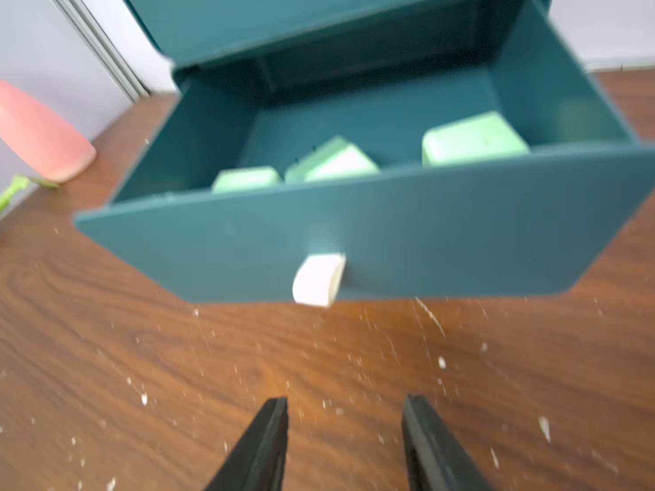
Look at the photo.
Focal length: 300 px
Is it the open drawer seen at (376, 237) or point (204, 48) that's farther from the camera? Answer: Point (204, 48)
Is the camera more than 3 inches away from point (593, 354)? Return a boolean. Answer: True
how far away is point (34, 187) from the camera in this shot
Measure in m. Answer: ~0.506 meters
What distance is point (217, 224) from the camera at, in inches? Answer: ~4.0 inches
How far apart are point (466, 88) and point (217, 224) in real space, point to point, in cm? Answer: ~15.8 centimeters
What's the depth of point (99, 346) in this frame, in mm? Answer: ~267 millimeters
